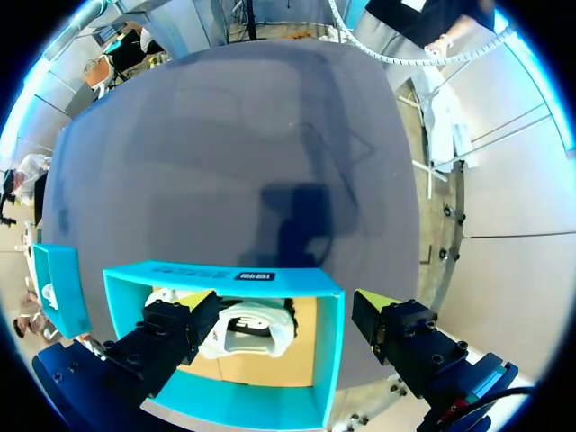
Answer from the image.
Pixel 361,366 — depth? I need it in meters.
Answer: 0.323 meters.
Pixel 340,138 — depth? I need it in meters.
Answer: 0.360 meters.
Pixel 306,308 — depth? I need it in meters.
Answer: 0.329 meters.
Pixel 207,264 — depth? I need it in meters.
Answer: 0.338 meters.
Pixel 393,302 — depth? I need it in meters.
Answer: 0.083 meters.
Pixel 229,93 — depth? I need it in meters.
Answer: 0.367 meters.
